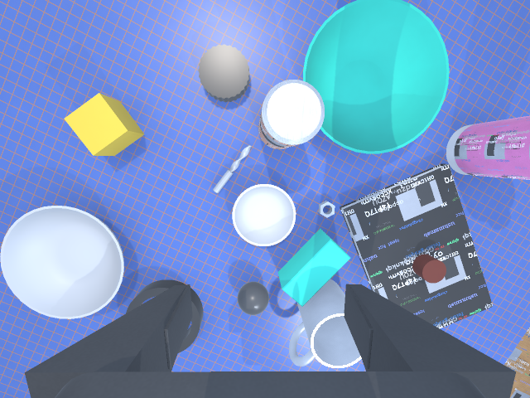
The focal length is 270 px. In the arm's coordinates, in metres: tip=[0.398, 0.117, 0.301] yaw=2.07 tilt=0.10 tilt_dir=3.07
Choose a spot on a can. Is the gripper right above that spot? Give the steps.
Can: at (291, 114)
Spot straight below the gripper: (257, 206)
Error right in the image ≈ 0.026 m
Error up in the image ≈ 0.098 m
Image right, in the arm's axes = (cos(yaw), sin(yaw)) = (cos(2.07), sin(2.07)) = (-0.479, 0.878)
Image up, in the arm's axes = (-sin(yaw), cos(yaw)) = (-0.878, -0.479)
Move = error right × image right + error up × image up = 0.026 × (-0.479, 0.878) + 0.098 × (-0.878, -0.479) = (-0.098, -0.024) m
Goal = tip + move = (0.398, 0.117) + (-0.098, -0.024) = (0.300, 0.093) m
Distance to move = √((-0.098)² + (-0.024)²) = 0.101 m
Lined up (within 0.02 m)? 0.101 ≥ 0.02, so no
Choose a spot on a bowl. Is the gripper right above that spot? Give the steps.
Bowl: at (263, 215)
Spot straight below the gripper: (257, 206)
Error right in the image ≈ 0.008 m
Error up in the image ≈ -0.012 m
Image right, in the arm's axes = (cos(yaw), sin(yaw)) = (cos(2.07), sin(2.07)) = (-0.479, 0.878)
Image up, in the arm's axes = (-sin(yaw), cos(yaw)) = (-0.878, -0.479)
Move = error right × image right + error up × image up = 0.008 × (-0.479, 0.878) + (-0.012) × (-0.878, -0.479) = (0.007, 0.013) m
Goal = tip + move = (0.398, 0.117) + (0.007, 0.013) = (0.405, 0.130) m
Distance to move = √(0.007² + 0.013²) = 0.015 m
Lined up (within 0.02 m)? 0.015 < 0.02, so yes
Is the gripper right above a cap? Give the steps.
Cap: at (224, 73)
Spot straight below the gripper: (257, 206)
Error right in the image ≈ -0.037 m
Error up in the image ≈ 0.162 m
Image right, in the arm's axes = (cos(yaw), sin(yaw)) = (cos(2.07), sin(2.07)) = (-0.479, 0.878)
Image up, in the arm's axes = (-sin(yaw), cos(yaw)) = (-0.878, -0.479)
Move = error right × image right + error up × image up = -0.037 × (-0.479, 0.878) + 0.162 × (-0.878, -0.479) = (-0.125, -0.110) m
Goal = tip + move = (0.398, 0.117) + (-0.125, -0.110) = (0.273, 0.007) m
Distance to move = √((-0.125)² + (-0.110)²) = 0.167 m
Lined up (within 0.02 m)? 0.167 ≥ 0.02, so no
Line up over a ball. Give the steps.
Ball: at (252, 298)
Spot straight below the gripper: (257, 206)
Error right in the image ≈ -0.008 m
Error up in the image ≈ -0.112 m
Image right, in the arm's axes = (cos(yaw), sin(yaw)) = (cos(2.07), sin(2.07)) = (-0.479, 0.878)
Image up, in the arm's axes = (-sin(yaw), cos(yaw)) = (-0.878, -0.479)
Move = error right × image right + error up × image up = -0.008 × (-0.479, 0.878) + (-0.112) × (-0.878, -0.479) = (0.102, 0.047) m
Goal = tip + move = (0.398, 0.117) + (0.102, 0.047) = (0.500, 0.164) m
Distance to move = √(0.102² + 0.047²) = 0.112 m
Lined up before the move (within 0.02 m)? 0.112 ≥ 0.02, so no
